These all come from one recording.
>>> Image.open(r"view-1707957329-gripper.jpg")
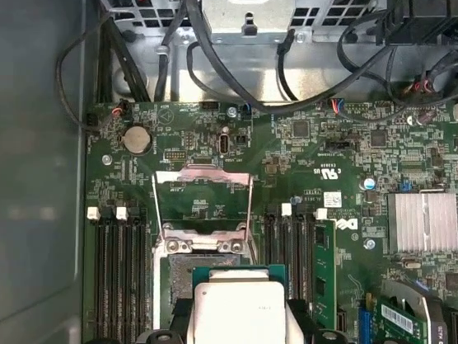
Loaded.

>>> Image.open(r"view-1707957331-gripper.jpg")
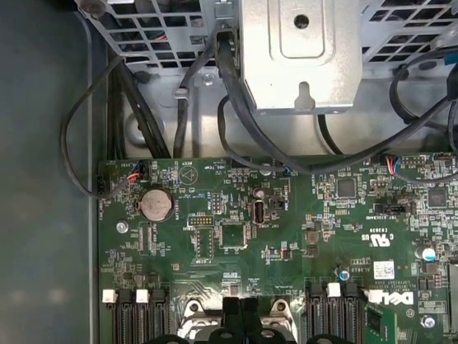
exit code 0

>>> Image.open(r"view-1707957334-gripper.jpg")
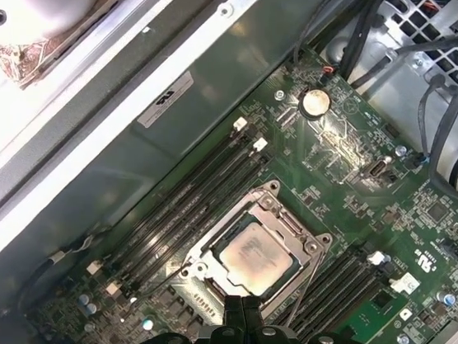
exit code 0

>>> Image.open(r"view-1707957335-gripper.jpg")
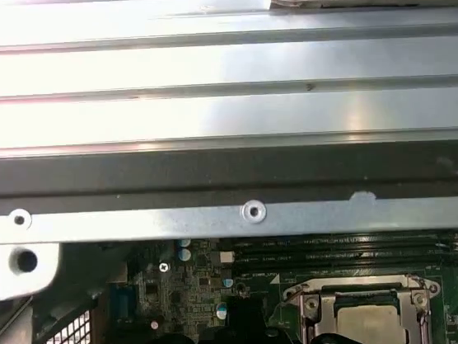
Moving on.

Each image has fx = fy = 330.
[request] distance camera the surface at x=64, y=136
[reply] 0.243 m
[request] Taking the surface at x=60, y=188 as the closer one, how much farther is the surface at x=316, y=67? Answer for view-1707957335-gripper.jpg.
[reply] 0.185 m
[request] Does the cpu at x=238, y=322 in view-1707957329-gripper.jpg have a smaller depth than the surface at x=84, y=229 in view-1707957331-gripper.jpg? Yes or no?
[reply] yes
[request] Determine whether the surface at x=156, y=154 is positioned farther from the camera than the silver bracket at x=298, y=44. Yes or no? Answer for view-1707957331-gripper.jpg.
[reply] yes
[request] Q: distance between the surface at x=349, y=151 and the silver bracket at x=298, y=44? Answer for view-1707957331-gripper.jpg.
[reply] 0.114 m
